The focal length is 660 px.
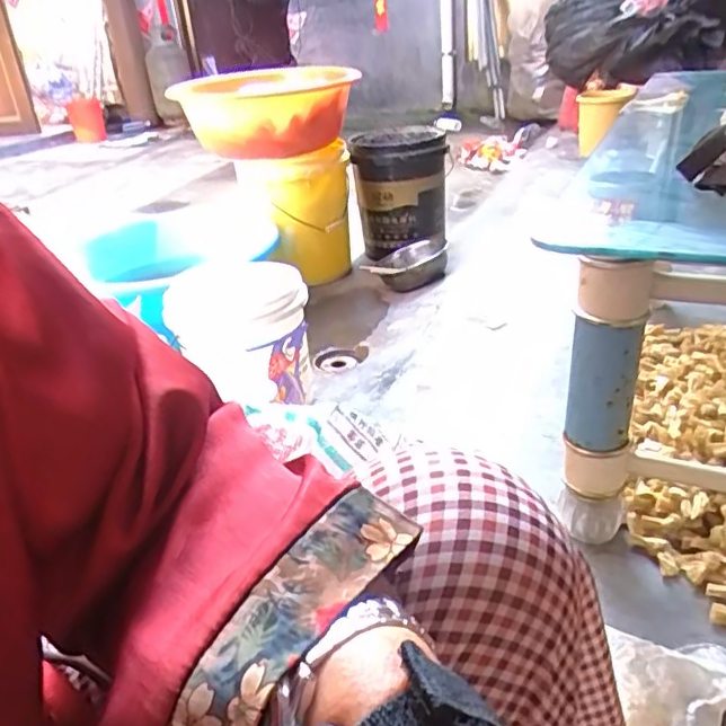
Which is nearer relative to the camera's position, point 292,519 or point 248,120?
point 292,519

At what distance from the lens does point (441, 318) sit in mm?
1464

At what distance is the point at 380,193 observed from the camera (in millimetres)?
1773

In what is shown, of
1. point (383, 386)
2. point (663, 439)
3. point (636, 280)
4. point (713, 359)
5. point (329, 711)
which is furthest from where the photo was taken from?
point (383, 386)

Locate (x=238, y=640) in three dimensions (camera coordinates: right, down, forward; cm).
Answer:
(-3.6, 8.0, 19.0)

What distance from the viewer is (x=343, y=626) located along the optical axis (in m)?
0.193

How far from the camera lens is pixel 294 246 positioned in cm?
180.7

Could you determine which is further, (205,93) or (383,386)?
(205,93)

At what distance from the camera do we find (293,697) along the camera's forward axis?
0.179 meters

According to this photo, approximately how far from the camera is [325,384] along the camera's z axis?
1410 mm

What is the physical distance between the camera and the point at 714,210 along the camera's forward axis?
0.568 meters

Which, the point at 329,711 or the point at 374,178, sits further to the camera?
the point at 374,178

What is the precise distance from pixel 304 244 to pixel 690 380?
1.057 meters

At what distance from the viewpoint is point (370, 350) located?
4.895 feet

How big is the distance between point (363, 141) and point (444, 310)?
0.636m

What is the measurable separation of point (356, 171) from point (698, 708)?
59.58 inches

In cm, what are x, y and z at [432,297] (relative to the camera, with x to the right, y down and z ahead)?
(16.7, -15.8, 158.6)

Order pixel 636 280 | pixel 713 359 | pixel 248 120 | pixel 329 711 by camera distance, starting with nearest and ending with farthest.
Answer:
pixel 329 711 < pixel 636 280 < pixel 713 359 < pixel 248 120

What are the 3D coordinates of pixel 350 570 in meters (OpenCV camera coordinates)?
(-0.004, 0.065, 0.207)

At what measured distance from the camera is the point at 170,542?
0.743 ft

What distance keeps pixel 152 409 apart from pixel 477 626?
0.475ft

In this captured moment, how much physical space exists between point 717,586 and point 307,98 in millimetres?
1293

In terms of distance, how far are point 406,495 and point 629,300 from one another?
20.09 inches
